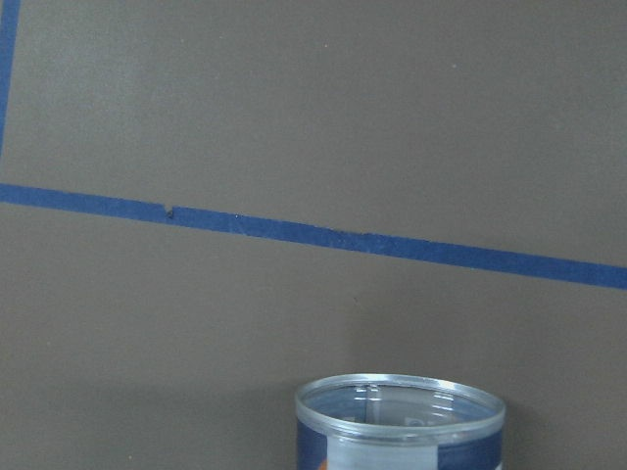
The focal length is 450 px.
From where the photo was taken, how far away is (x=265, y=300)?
22.9 cm

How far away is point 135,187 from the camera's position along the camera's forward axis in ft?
0.777

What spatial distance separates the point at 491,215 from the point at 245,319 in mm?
130

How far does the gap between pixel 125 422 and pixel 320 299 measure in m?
0.121

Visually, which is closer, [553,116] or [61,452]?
[553,116]

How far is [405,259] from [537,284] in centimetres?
6.2

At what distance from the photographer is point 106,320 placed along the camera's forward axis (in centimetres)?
23.8

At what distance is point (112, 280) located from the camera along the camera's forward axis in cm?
23.8

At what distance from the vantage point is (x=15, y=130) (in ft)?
0.802

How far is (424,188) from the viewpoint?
8.67 inches

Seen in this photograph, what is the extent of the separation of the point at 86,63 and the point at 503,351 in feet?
0.844

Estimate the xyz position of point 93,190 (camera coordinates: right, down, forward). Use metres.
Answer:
(-0.116, -0.025, 0.239)

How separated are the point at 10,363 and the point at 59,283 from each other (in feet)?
0.172

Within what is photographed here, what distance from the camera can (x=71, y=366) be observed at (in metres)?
0.240

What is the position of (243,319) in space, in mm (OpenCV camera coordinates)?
(-35, 42, 230)

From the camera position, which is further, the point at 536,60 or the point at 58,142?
the point at 58,142

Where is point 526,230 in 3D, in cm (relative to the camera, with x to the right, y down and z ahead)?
(10.1, -0.3, 21.5)

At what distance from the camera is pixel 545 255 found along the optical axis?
0.214 metres

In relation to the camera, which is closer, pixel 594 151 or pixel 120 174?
pixel 594 151

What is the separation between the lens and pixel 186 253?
9.19 inches

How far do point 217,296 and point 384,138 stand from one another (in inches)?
4.53
